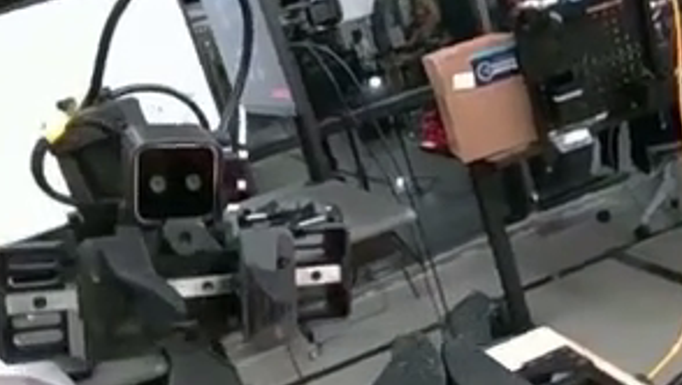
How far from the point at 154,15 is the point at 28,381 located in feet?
9.314

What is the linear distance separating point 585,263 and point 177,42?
6.527 ft

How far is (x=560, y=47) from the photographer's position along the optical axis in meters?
2.272

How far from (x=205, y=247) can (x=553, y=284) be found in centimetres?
297.3

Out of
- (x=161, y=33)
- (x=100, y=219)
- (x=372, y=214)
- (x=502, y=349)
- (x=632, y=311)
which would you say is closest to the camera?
(x=100, y=219)

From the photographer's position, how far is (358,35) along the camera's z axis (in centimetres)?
371.2

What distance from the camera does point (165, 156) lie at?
40.3 centimetres

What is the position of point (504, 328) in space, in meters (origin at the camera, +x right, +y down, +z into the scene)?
(0.640, 0.531, 2.881)

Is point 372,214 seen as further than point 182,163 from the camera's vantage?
Yes

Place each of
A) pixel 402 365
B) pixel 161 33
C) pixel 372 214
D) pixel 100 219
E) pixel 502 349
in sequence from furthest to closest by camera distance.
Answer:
pixel 161 33, pixel 372 214, pixel 502 349, pixel 100 219, pixel 402 365

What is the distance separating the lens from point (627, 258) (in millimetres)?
3192

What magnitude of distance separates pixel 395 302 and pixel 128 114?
10.449ft

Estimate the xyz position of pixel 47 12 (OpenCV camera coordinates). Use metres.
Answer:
(-1.161, -0.708, 3.085)

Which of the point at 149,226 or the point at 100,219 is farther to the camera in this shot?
the point at 100,219

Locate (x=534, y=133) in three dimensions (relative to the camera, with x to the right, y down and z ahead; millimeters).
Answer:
(625, -187, 2408)

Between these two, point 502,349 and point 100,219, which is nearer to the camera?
point 100,219

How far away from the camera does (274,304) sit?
36.0cm

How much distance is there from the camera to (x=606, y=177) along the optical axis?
12.605 feet

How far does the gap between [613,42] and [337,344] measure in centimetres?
171.2

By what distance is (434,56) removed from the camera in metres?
2.421

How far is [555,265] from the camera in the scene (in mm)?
3339

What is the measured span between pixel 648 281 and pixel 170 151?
9.348ft

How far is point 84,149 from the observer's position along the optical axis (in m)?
0.445
